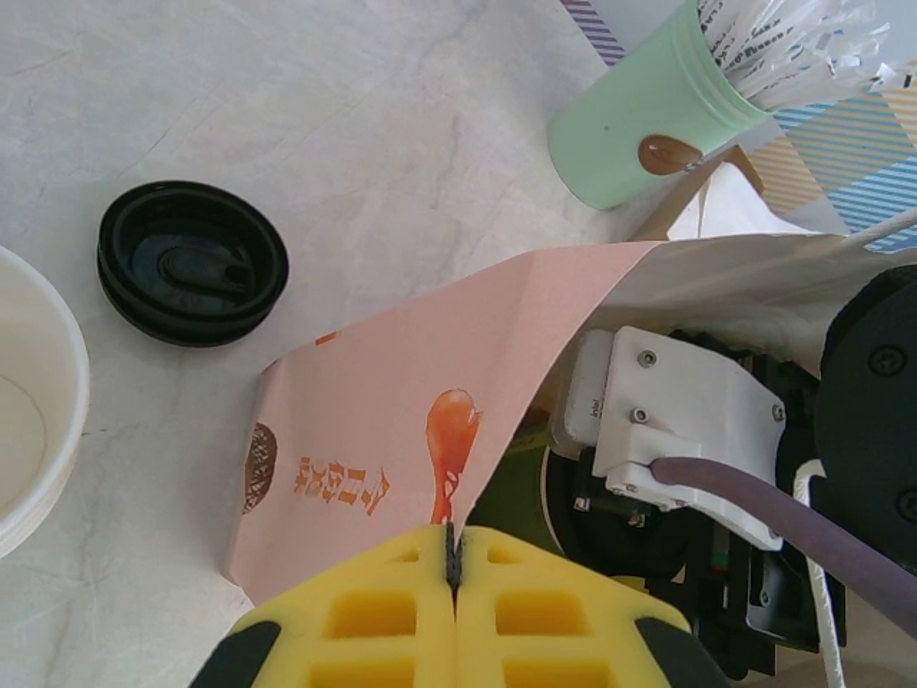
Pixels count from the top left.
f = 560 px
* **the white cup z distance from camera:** 16 centimetres
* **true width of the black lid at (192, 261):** 9 centimetres
